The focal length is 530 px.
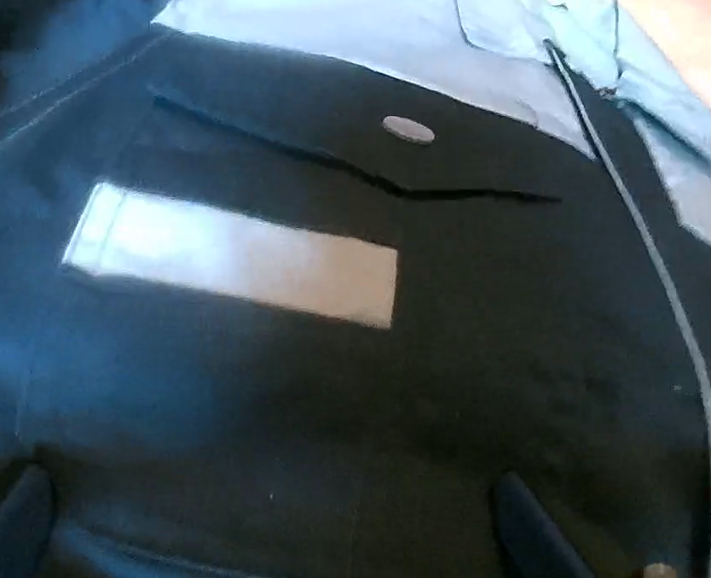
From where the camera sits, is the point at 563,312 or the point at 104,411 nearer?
the point at 104,411

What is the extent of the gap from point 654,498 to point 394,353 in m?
0.082

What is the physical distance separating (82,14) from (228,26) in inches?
2.24

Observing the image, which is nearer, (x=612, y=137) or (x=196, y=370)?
(x=196, y=370)

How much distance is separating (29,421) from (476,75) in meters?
0.199

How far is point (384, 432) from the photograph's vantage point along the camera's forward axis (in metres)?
0.108

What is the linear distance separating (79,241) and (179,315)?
3.3 cm

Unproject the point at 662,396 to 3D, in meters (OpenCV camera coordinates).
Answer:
(0.089, 0.029, 0.131)

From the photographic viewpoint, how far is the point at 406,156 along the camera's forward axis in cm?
15.2

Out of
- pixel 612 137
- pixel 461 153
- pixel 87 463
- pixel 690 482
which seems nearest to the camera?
pixel 87 463

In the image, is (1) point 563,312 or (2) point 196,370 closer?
(2) point 196,370

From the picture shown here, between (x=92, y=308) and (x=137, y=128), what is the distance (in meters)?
0.061

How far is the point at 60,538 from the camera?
0.270 ft

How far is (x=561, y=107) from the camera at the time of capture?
207mm

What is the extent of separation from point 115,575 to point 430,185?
0.125 meters

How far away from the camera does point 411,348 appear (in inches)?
4.62

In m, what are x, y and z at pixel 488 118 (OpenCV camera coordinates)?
(0.049, -0.061, 0.179)

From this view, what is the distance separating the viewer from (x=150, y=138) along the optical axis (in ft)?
0.446

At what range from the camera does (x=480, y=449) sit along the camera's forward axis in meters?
0.111

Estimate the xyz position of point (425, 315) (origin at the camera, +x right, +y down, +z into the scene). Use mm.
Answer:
(16, 6, 123)

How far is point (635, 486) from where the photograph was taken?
0.379 feet

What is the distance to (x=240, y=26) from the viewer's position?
7.14 inches

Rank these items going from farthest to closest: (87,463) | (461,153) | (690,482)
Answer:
(461,153)
(690,482)
(87,463)
